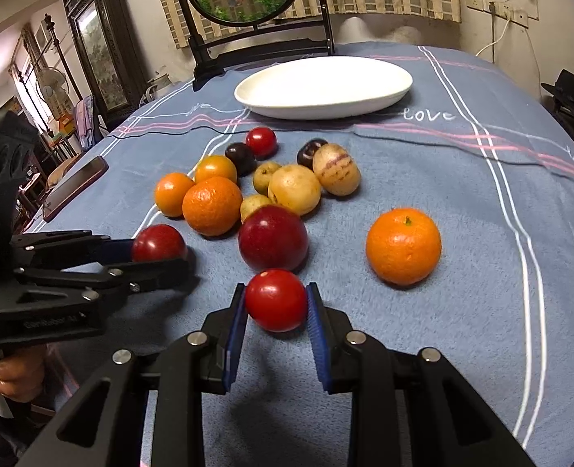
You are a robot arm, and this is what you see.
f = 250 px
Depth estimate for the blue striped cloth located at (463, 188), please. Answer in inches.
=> 6.4 inches
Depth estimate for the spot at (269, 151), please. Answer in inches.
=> 9.4 inches
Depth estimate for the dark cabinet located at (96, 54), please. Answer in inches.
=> 39.5 inches
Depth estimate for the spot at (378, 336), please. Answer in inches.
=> 4.6 inches
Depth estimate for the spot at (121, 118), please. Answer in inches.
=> 55.2 inches
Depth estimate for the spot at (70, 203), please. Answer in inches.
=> 12.1 inches
